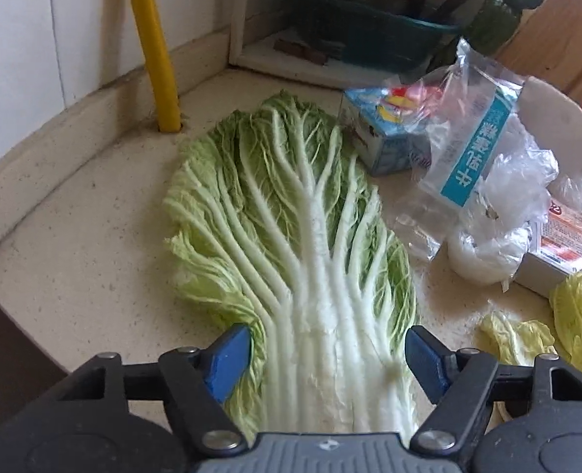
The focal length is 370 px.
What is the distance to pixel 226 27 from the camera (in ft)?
1.083

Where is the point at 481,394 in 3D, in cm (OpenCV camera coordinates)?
(4.2, 3.5, 6.8)

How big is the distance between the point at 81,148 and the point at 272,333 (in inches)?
7.19

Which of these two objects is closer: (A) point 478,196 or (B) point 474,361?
(B) point 474,361

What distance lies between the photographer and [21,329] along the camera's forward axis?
0.139 m

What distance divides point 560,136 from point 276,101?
0.833 ft

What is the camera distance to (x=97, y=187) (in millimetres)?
200

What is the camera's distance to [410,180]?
9.89 inches

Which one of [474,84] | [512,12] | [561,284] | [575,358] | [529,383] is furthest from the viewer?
[512,12]

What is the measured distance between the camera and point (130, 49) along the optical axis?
241 millimetres

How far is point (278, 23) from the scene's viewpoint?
38.7 centimetres

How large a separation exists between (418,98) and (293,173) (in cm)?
11.5

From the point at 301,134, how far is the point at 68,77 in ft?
0.560

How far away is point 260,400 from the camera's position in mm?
126

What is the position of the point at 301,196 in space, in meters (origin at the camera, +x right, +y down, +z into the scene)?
(0.005, -0.021, 0.194)

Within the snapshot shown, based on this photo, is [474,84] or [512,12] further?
[512,12]

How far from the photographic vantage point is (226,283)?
16.2 centimetres

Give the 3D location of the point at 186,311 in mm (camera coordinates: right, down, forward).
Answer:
(-49, 35, 164)

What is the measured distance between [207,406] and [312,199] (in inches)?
5.37

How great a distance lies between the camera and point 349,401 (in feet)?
0.396

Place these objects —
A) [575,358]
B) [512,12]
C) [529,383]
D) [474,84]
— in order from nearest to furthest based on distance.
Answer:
[529,383] < [575,358] < [474,84] < [512,12]

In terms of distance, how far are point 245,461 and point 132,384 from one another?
0.138ft

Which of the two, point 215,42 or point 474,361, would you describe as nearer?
point 474,361
